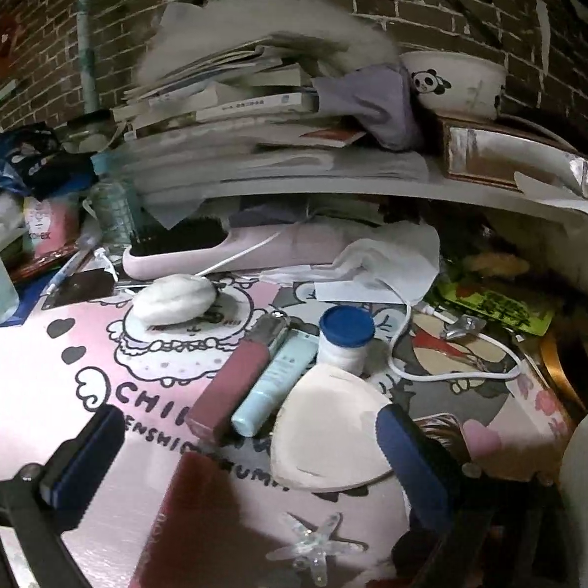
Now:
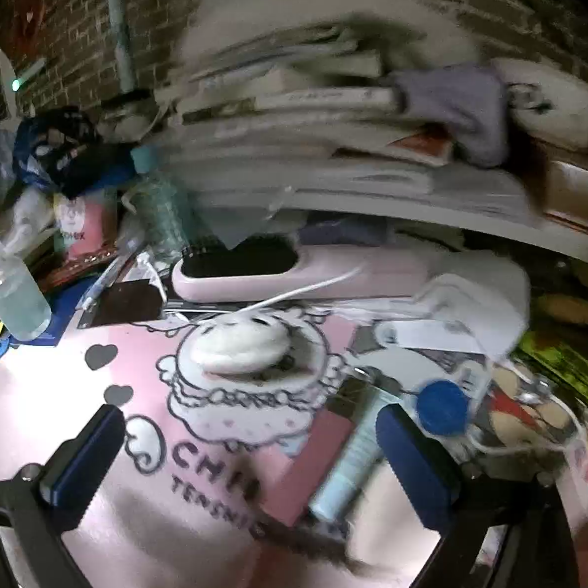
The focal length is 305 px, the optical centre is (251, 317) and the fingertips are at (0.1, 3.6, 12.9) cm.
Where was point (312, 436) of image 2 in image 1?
[232, 360]
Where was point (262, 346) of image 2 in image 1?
[191, 294]
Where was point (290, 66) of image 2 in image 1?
[223, 82]
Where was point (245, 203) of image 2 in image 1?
[184, 197]
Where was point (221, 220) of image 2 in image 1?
[164, 212]
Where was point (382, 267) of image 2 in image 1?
[301, 237]
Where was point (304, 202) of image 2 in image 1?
[231, 189]
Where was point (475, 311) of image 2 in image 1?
[392, 269]
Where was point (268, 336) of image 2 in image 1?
[196, 287]
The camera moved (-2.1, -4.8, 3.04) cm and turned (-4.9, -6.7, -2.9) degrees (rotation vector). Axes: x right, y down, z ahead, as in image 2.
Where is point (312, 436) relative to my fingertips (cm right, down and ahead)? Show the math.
In image 1: (232, 360)
Lens distortion: too large to triangulate
Estimated depth ~ 13.6 cm
Right of the camera ~ 2.9 cm
Down from the camera ~ 5.7 cm
From the fingertips = (right, down, depth) - fingertips = (2.9, 5.7, 13.6) - (0.1, 3.6, 12.9) = (2.8, 2.1, 0.7) cm
If I closed now, would that point be between the fingertips? no
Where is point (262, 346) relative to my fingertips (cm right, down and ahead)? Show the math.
In image 1: (191, 294)
Lens distortion: small
With the camera's turn undone = (191, 294) rotated by (4.9, 6.7, 2.9) degrees = (229, 266)
Disparity in y = 266 - 346 = -80 px
Pixels from centre = 266 - 317 = -51 px
Depth = (focal length * move down - pixels from centre * move ahead) / disparity = (305 * (-4.8) - (-51) * 3.04) / (-80) = (-1464 - (-155.04)) / (-80) = -1308.96 / (-80) = 16.4 cm
Right of the camera = (x - centre x) * depth / focal length = (262 - 251) * 16.4 / 305 = 0.6 cm
Down from the camera = (y - centre y) * depth / focal length = (346 - 317) * 16.4 / 305 = 1.6 cm
From the fingertips = (right, down, depth) - fingertips = (0.6, 1.6, 16.4) - (0.1, 3.6, 12.9) = (0.5, -2.0, 3.5) cm
If I closed now, would that point be between the fingertips? no
